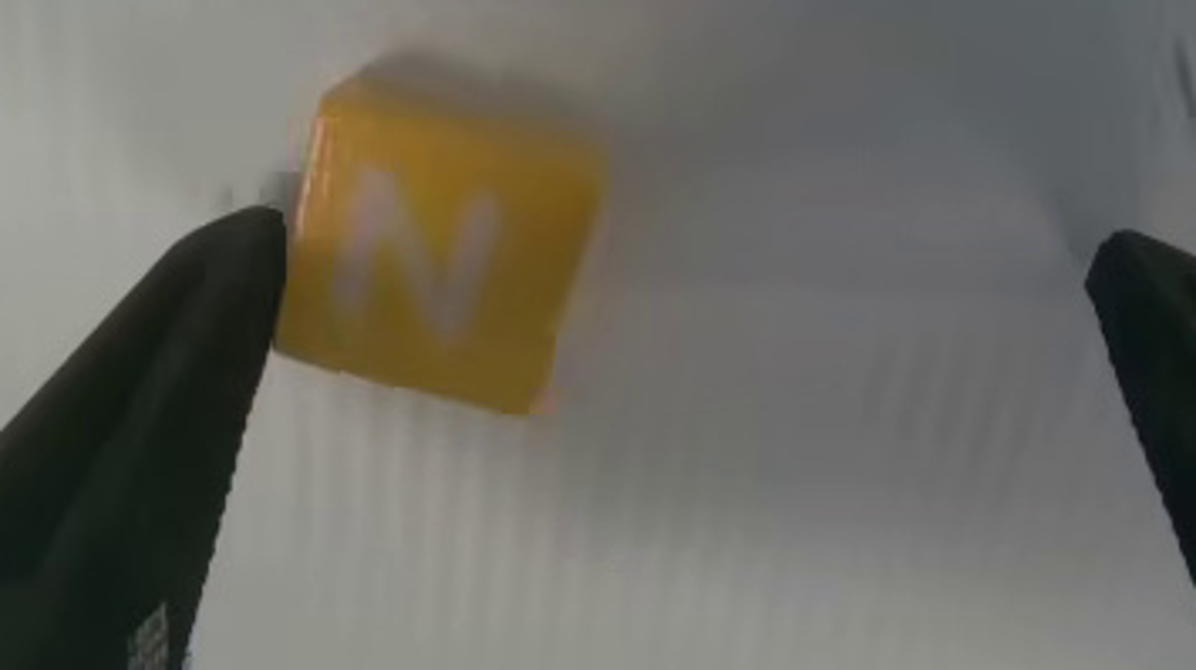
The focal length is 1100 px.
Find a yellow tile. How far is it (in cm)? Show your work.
Pixel: (449, 196)
Endpoints: (299, 211), (569, 282)
Size in pixels = sqrt((569 - 299)^2 + (282 - 211)^2) = 279 px
Real size ≈ 2.9 cm
Distance = focal length * real size / size in pixels = 1100 * 2.9 / 279 = 11.4 cm
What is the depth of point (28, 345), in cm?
13.1
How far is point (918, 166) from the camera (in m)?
0.122
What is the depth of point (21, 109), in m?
0.121
